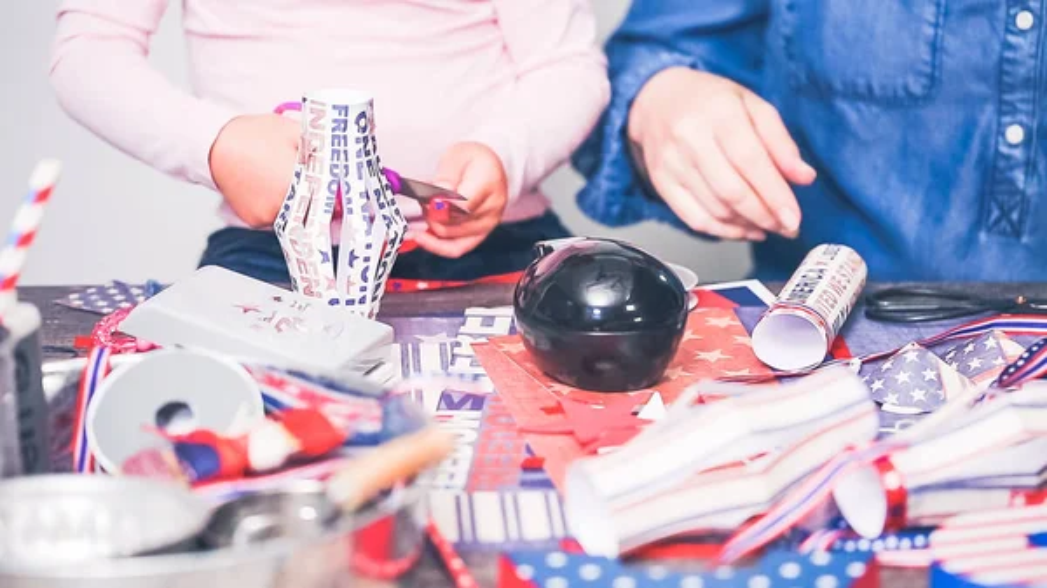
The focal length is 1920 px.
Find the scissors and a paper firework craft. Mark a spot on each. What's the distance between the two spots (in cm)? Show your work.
Scissors: at (403, 182), depth ≈ 123.6 cm
Paper firework craft: at (358, 196), depth ≈ 117.1 cm
Gap across the image ≈ 2.7 cm
Depth gap = 123.6 - 117.1 = 6.5 cm
Straight-line distance = sqrt(gap across the image^2 + depth gap^2) = sqrt(2.7^2 + 6.5^2) = 7.0 cm
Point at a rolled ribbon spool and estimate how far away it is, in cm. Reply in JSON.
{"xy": [168, 403], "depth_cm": 97.3}
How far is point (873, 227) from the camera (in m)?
1.617
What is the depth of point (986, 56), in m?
1.533
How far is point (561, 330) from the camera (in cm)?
109.3
